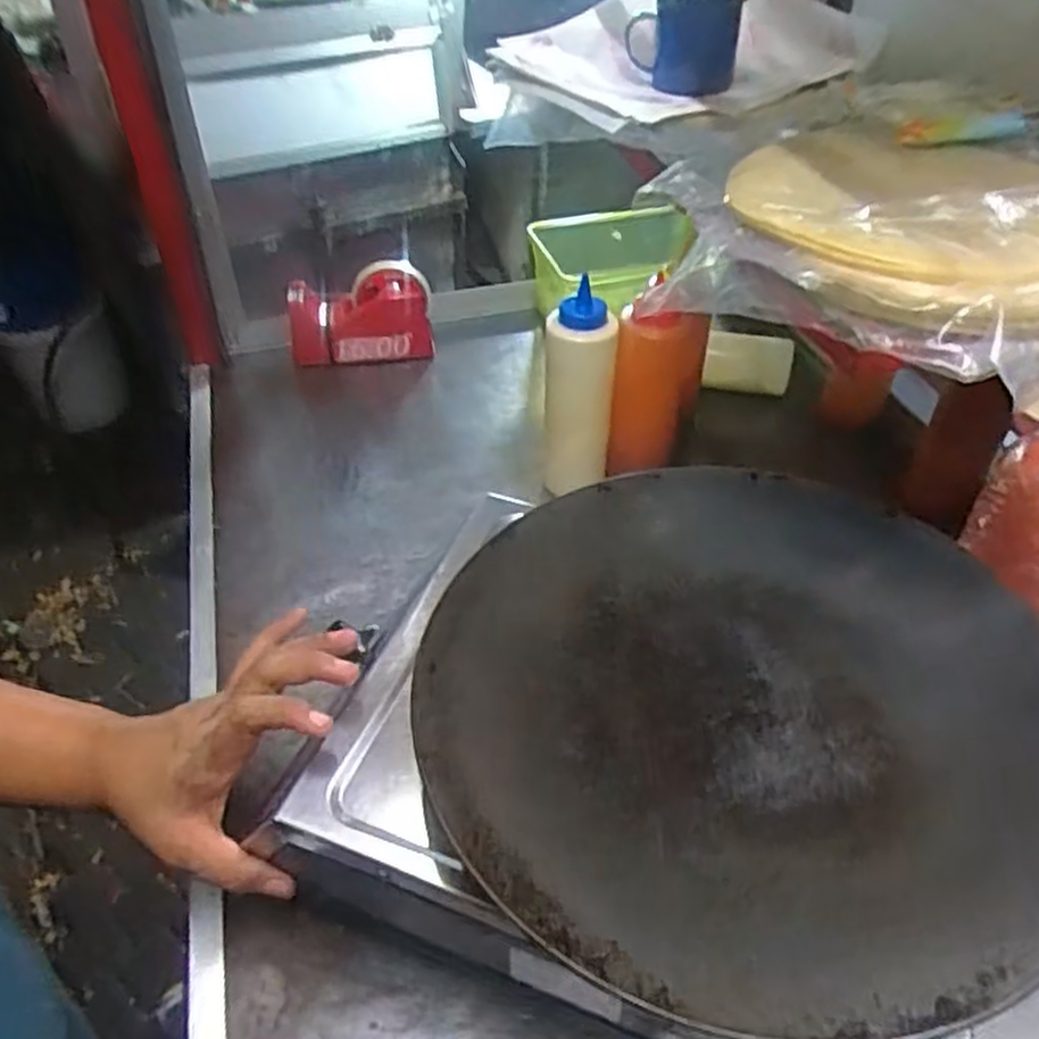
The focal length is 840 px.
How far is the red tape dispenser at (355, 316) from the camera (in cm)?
95.2
